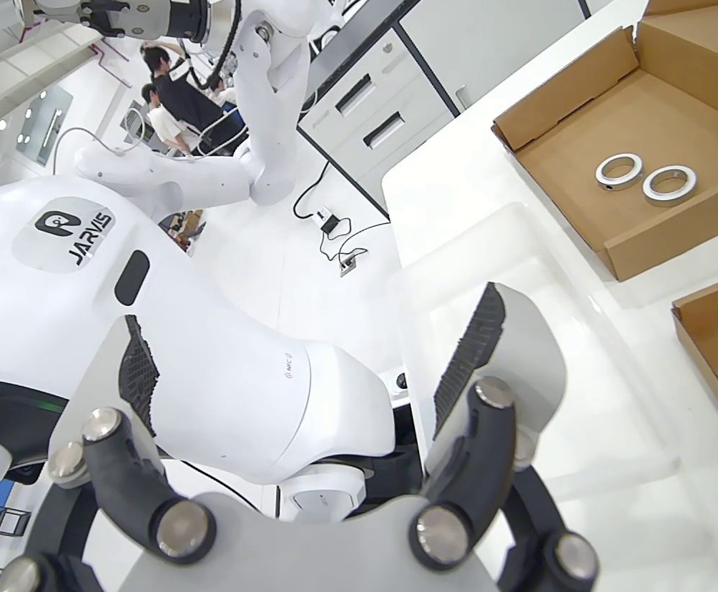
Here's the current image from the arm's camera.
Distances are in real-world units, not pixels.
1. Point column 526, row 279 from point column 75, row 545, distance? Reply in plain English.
It comes to 50.2 centimeters.
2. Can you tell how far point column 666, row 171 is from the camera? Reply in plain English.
The depth is 41.1 centimeters.
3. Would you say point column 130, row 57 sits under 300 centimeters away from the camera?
no
